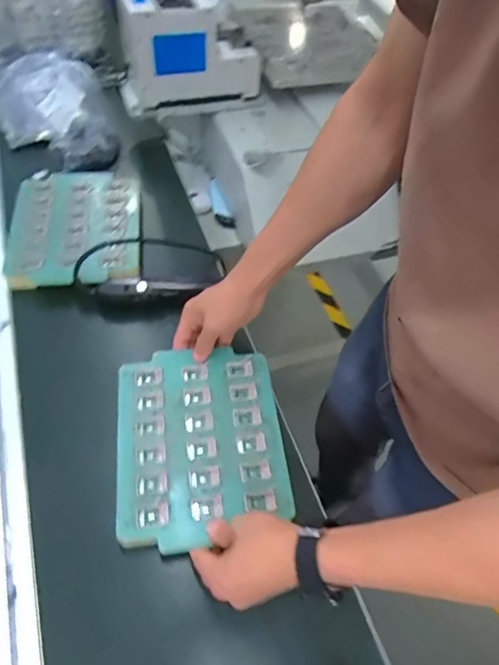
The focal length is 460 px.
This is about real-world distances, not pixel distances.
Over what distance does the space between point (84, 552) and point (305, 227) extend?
23.29 inches

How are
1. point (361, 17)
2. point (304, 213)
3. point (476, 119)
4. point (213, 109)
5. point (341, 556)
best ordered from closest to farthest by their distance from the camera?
1. point (476, 119)
2. point (341, 556)
3. point (304, 213)
4. point (213, 109)
5. point (361, 17)

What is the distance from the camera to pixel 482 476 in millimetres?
427

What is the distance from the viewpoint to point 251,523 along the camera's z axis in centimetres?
40.1

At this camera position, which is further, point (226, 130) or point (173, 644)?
point (226, 130)

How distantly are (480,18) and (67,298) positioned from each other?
551mm

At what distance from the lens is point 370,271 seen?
1006 millimetres

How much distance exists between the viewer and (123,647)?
68.7 centimetres

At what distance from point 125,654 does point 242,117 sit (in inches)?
34.52

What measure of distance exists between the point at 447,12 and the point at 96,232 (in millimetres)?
532

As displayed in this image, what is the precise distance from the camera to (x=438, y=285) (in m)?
0.340

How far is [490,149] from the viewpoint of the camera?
0.262 metres

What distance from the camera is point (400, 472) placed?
57.0 cm

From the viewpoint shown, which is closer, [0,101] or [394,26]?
[394,26]

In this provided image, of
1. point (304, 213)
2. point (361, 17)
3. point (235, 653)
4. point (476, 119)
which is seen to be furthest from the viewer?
point (361, 17)

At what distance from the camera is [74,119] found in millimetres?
786

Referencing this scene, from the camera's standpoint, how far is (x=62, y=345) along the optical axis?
0.657m

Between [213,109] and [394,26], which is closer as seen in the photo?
[394,26]

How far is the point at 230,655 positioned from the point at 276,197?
0.724 metres

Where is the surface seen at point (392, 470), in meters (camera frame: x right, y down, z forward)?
(0.183, 0.176, 0.593)

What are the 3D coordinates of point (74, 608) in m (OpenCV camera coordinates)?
(-0.257, 0.406, 0.684)

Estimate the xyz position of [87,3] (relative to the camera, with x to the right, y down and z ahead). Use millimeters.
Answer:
(-324, -660, 932)

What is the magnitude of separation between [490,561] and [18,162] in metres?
0.848
